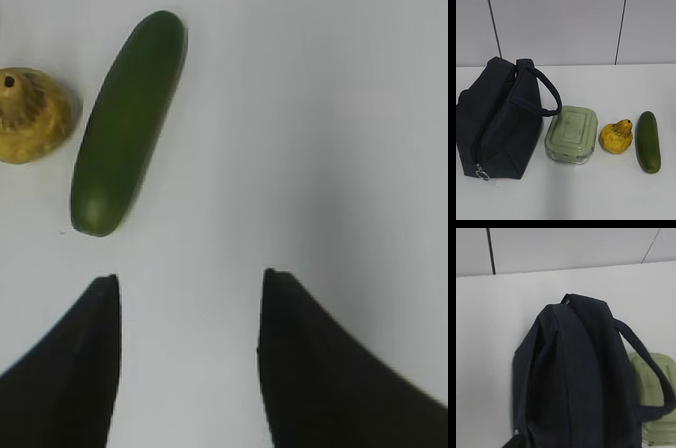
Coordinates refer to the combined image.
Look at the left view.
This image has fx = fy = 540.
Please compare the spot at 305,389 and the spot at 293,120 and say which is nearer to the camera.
spot at 305,389
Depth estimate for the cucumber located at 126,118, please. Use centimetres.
36.8
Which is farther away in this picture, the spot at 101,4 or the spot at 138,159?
spot at 101,4
